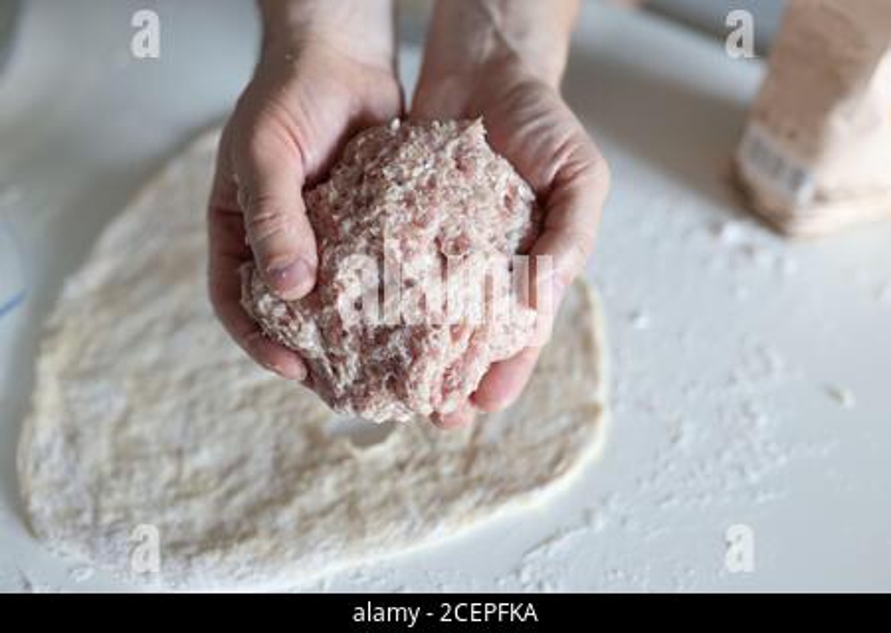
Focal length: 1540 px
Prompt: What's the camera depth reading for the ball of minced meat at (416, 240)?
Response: 26.6 inches

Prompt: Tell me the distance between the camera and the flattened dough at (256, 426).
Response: 31.5 inches

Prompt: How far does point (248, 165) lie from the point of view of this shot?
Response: 27.7 inches

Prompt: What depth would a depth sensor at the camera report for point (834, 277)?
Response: 34.6 inches

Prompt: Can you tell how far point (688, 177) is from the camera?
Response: 36.6 inches

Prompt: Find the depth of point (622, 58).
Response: 39.5 inches

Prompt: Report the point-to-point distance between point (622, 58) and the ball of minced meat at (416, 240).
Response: 14.9 inches

